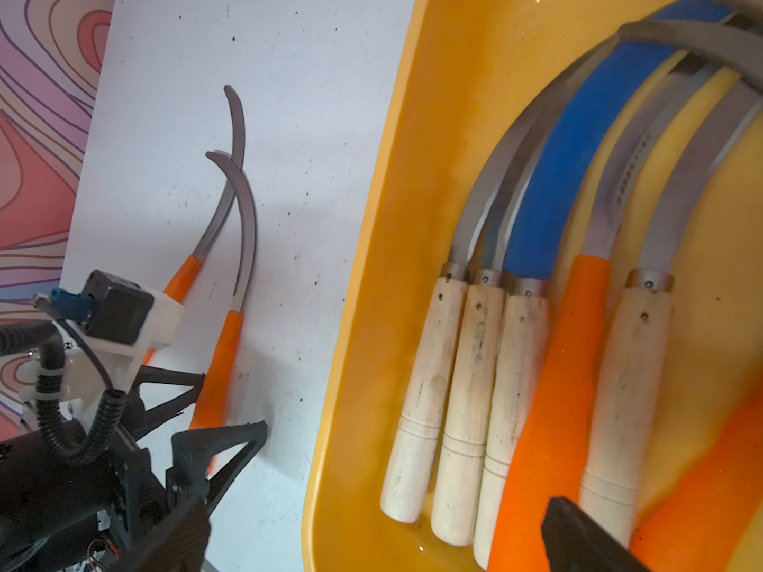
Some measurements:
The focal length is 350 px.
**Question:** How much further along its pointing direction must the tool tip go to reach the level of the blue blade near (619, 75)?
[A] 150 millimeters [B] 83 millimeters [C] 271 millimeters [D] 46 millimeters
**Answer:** [A] 150 millimeters

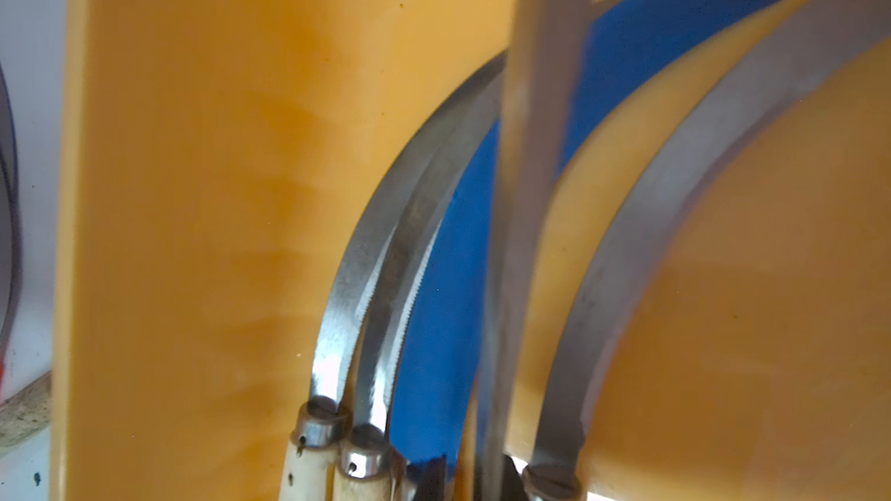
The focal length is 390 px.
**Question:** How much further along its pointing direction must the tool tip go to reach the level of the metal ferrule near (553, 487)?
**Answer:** 8 millimeters

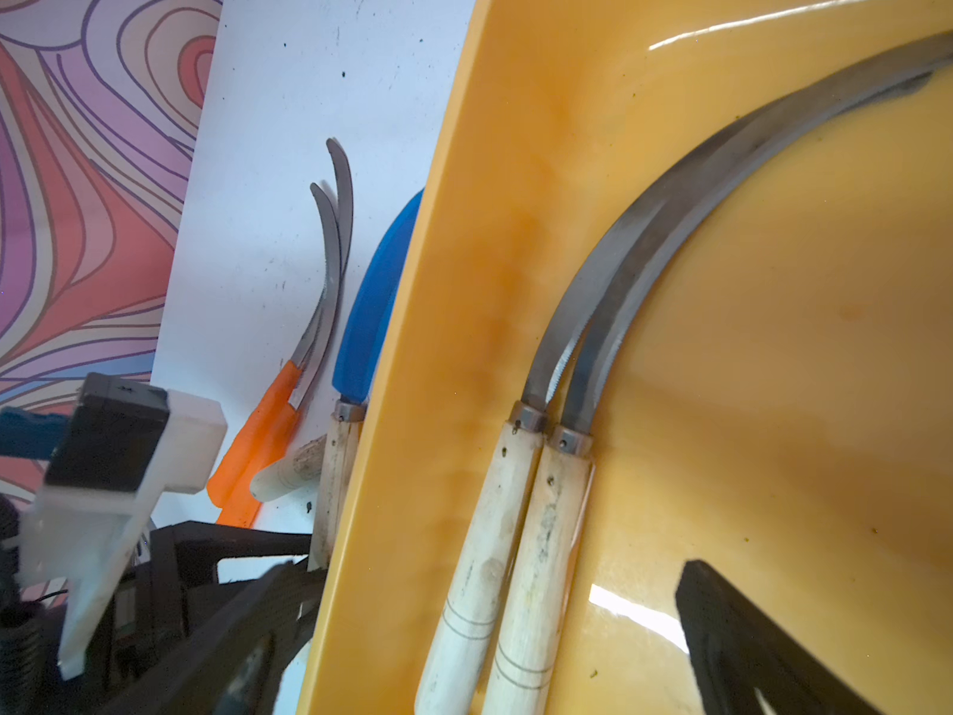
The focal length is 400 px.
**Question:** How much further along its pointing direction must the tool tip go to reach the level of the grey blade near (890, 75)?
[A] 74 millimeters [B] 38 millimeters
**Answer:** [A] 74 millimeters

